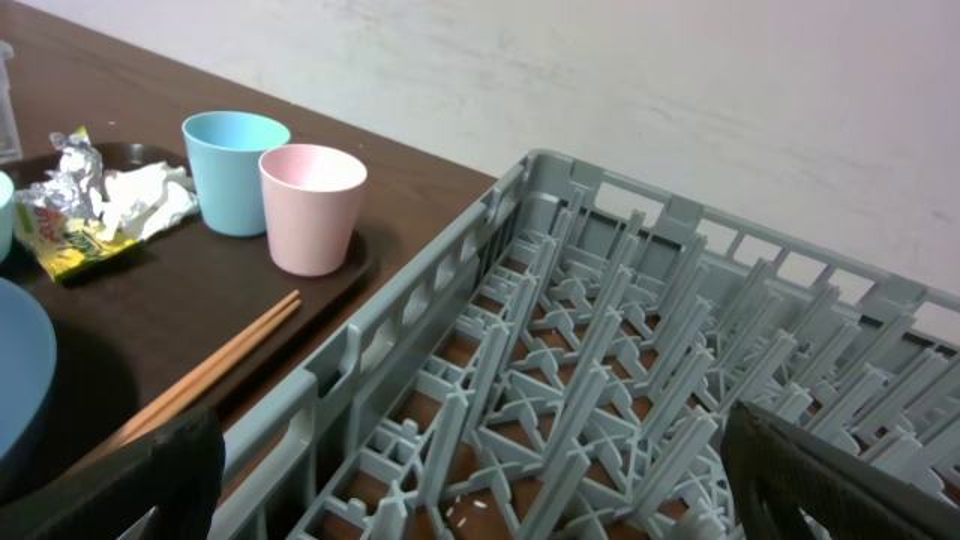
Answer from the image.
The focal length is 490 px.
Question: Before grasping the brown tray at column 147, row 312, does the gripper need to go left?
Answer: Yes

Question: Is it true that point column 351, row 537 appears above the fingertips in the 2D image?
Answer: No

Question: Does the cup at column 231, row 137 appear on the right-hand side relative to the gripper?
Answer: No

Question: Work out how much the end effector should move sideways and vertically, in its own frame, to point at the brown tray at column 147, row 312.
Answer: Left: 8.5 inches and down: 3.4 inches

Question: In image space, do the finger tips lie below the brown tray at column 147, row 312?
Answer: Yes

